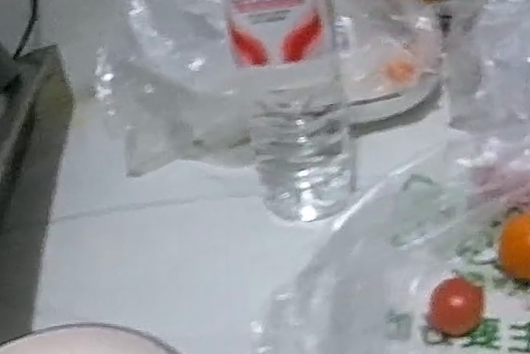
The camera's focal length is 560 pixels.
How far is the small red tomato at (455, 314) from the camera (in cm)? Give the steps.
Physical size ≈ 2.9 cm
Endpoints: (451, 335), (462, 278)
Apparent size = √((462 - 451)² + (335 - 278)²) = 58 px
Depth = focal length · physical size / apparent size = 560 · 2.9 / 58 = 28.0 cm
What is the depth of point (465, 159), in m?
0.310
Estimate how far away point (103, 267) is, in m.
0.365
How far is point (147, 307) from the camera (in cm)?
32.8
